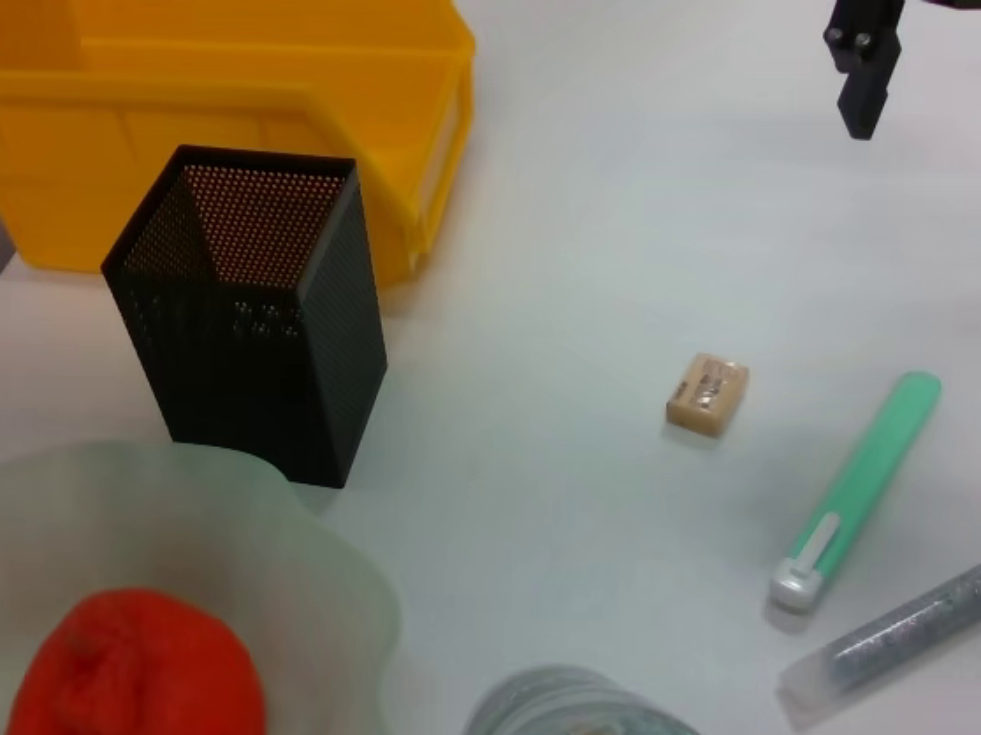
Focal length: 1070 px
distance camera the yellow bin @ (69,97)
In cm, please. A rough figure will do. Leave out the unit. 43
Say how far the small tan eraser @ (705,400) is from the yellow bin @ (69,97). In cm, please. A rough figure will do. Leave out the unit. 28
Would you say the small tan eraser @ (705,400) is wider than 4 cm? No.
